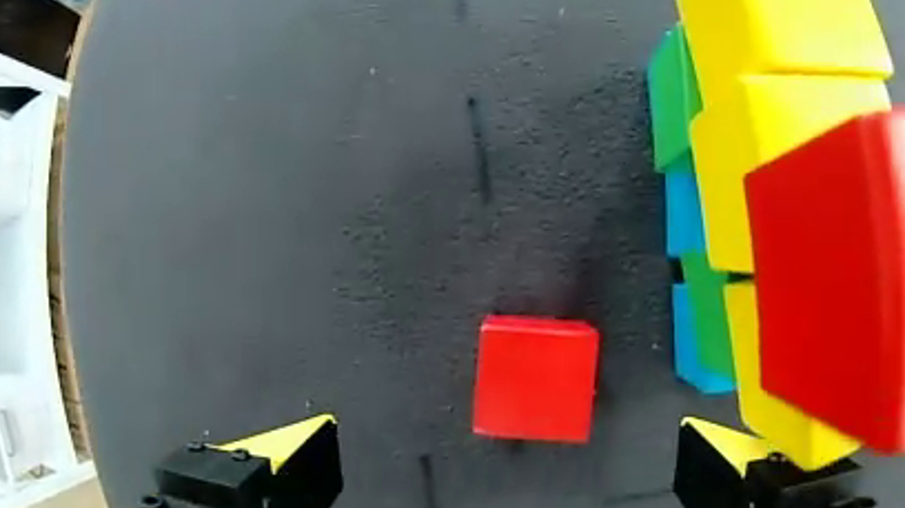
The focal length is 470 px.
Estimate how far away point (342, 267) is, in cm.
15.0
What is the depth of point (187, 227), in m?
0.153
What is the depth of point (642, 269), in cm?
14.6
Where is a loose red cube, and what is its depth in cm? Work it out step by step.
Location: (533, 380)
Edges: (474, 374), (596, 384)
Span in pixels = √((596 − 474)² + (384 − 374)²) = 122 px
True span ≈ 3.2 cm
Depth = focal length × true span / span in pixels = 470 × 3.2 / 122 = 12.3 cm
